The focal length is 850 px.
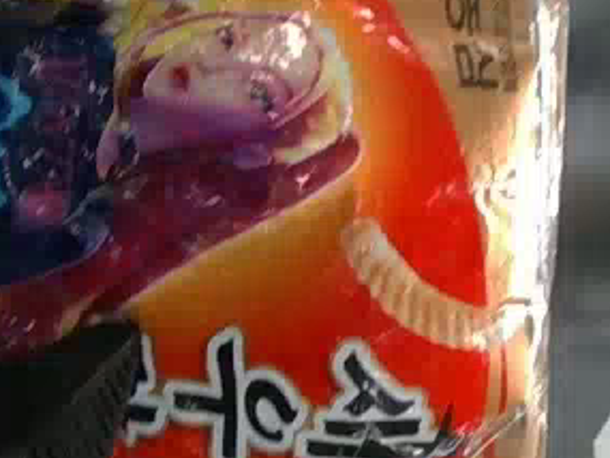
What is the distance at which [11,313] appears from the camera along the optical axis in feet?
0.582

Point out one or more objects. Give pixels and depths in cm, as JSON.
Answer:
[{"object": "orange bag", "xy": [420, 165], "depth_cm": 16.9}]

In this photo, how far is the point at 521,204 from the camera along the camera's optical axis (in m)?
0.172

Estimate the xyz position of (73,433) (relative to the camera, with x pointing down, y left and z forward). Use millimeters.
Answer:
(32, 36, 146)

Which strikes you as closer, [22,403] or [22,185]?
[22,403]

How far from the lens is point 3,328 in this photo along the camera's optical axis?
178 millimetres

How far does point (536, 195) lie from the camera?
174 mm

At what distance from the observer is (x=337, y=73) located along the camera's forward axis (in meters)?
0.167

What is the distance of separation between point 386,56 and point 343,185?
2.8 centimetres

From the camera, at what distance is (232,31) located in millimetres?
167

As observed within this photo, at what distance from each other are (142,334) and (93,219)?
2.4 cm

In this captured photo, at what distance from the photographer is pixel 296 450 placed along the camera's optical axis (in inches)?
6.88

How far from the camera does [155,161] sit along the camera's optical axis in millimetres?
169

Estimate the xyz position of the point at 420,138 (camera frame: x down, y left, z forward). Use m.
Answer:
(-0.019, -0.024, 0.169)

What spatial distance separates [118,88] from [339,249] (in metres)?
0.053

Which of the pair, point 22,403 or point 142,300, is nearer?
point 22,403

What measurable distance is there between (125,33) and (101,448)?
0.255 feet
